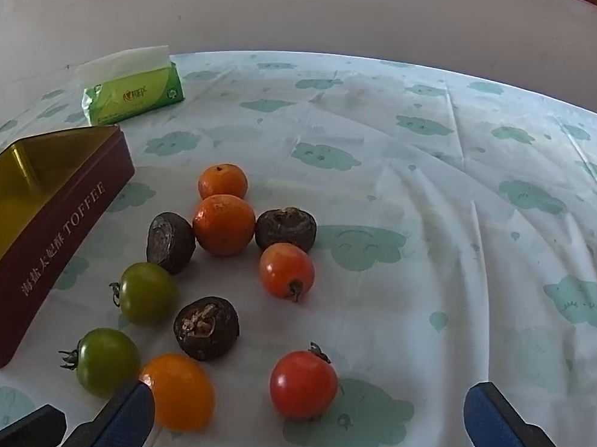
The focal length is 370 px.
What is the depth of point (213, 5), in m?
0.731
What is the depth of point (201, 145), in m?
0.353
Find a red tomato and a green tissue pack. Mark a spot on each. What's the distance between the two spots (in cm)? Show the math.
Red tomato: at (304, 382), depth ≈ 15.9 cm
Green tissue pack: at (130, 83), depth ≈ 39.4 cm
Gap across the image ≈ 37.3 cm
Depth gap = 39.4 - 15.9 = 23.5 cm
Total distance = √(gap across the image² + depth gap²) = √(37.3² + 23.5²) = 44.1 cm
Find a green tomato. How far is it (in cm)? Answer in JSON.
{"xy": [147, 293], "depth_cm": 19.0}
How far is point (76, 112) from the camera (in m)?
0.475
